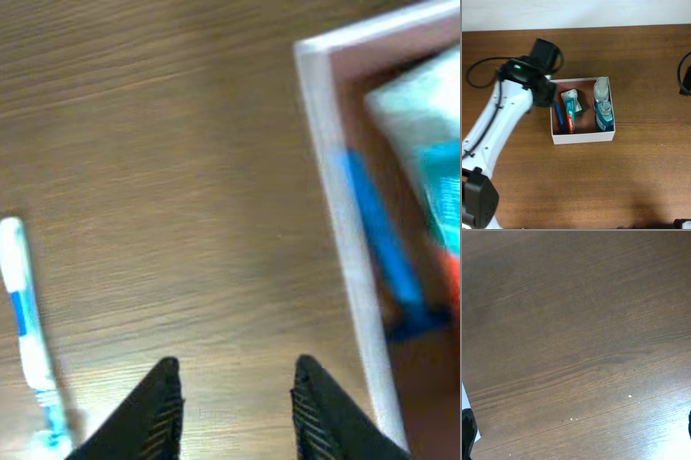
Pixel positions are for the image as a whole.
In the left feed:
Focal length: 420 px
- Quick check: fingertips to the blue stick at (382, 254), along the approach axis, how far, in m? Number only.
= 0.141
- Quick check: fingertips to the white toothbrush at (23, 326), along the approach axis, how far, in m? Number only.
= 0.158
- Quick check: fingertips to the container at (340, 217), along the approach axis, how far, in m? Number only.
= 0.153
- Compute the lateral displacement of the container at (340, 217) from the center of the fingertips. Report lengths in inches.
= right by 2.3
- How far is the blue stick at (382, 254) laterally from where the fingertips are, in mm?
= right by 83
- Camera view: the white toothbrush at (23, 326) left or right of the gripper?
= left
